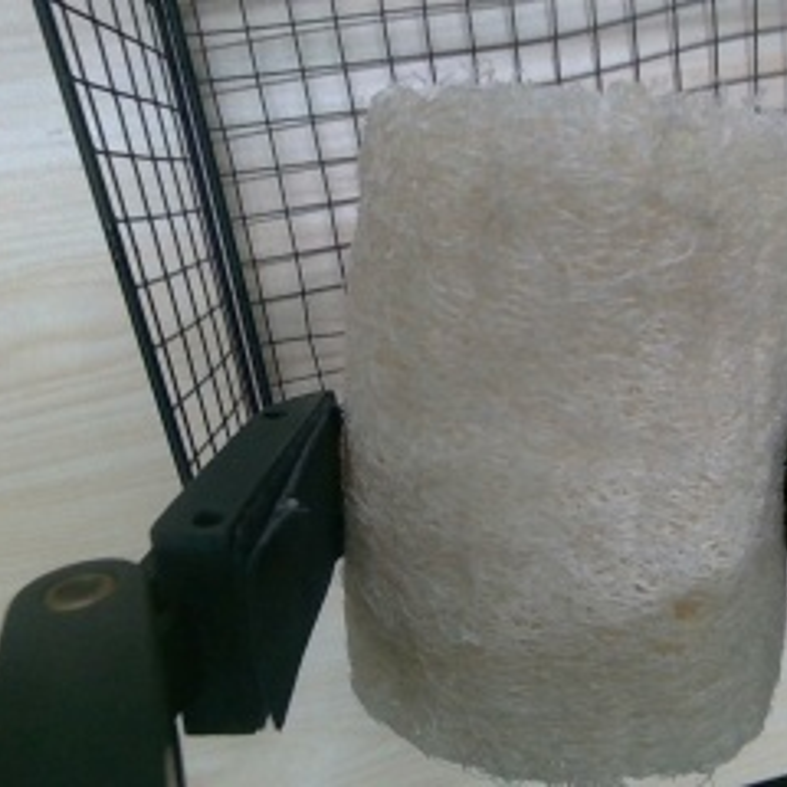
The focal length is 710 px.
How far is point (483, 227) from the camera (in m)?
0.072
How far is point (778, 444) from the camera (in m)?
0.084
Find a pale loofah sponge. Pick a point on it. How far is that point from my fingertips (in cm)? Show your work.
Where the fingertips would meet: pixel (556, 441), depth ≈ 11.4 cm
Pale loofah sponge: pixel (588, 241), depth ≈ 7.1 cm
Ahead = object depth - fingertip depth = 7.1 - 11.4 = -4.3 cm
Right of the fingertips ≈ 0.0 cm
Down from the fingertips ≈ -2.3 cm
Distance = √(ahead² + right² + down²) = √((-4.3)² + 0.0² + (-2.3)²) = 4.9 cm
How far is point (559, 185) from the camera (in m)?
0.069
